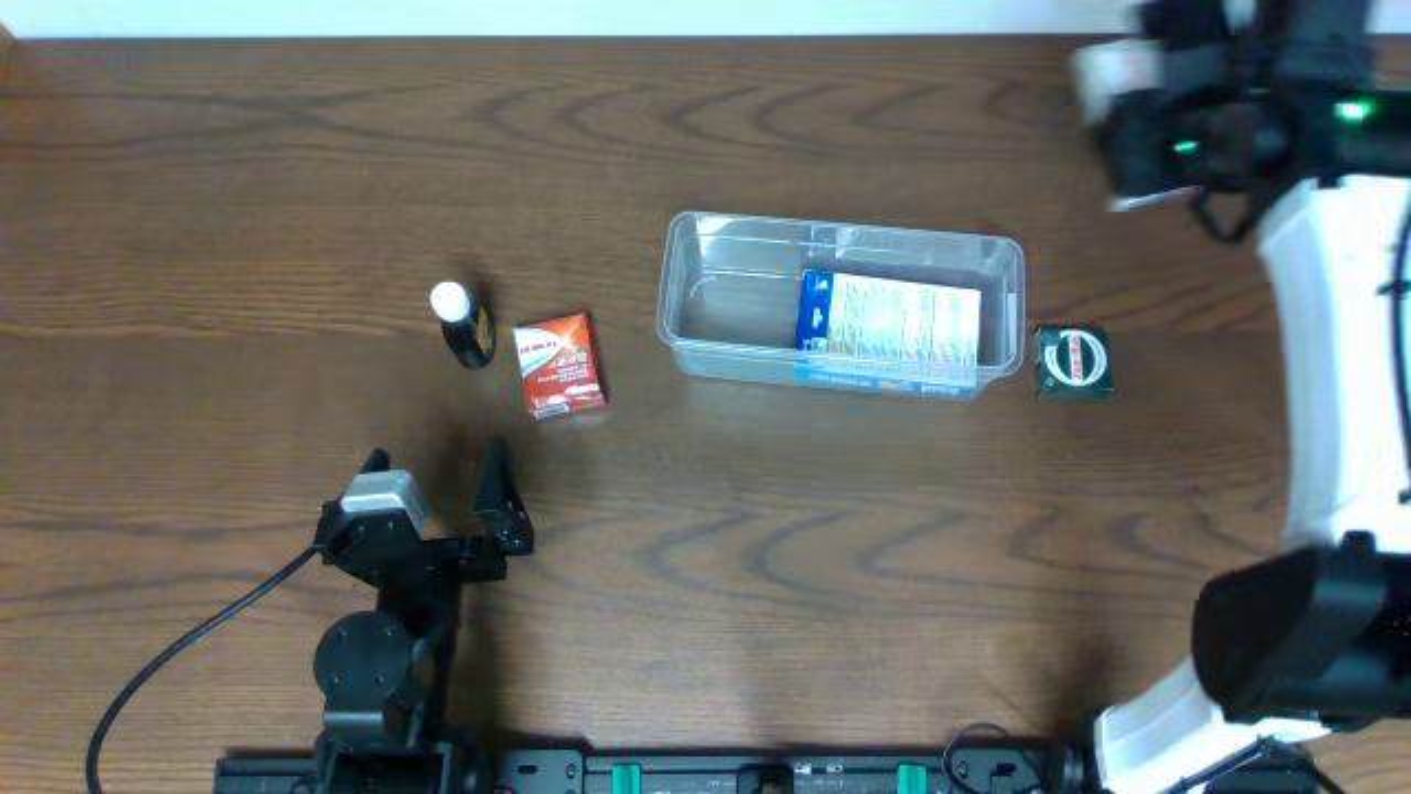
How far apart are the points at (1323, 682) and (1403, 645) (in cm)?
3.9
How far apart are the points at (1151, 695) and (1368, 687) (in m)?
0.170
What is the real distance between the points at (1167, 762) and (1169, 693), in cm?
4.3
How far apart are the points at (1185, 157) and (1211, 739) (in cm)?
34.8
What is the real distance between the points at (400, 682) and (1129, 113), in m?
0.581
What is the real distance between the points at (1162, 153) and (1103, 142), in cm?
9.5
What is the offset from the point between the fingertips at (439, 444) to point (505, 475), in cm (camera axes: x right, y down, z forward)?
5.3, 2.2, -1.5
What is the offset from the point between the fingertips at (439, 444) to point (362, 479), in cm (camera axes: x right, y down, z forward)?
-5.0, 2.5, -2.5
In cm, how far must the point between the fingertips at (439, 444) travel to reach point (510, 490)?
6.8
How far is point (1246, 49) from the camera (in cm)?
56.8
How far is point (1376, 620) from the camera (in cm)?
46.8
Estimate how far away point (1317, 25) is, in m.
0.530
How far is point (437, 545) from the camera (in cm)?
68.8
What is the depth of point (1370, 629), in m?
0.466
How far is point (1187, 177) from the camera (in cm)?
64.7
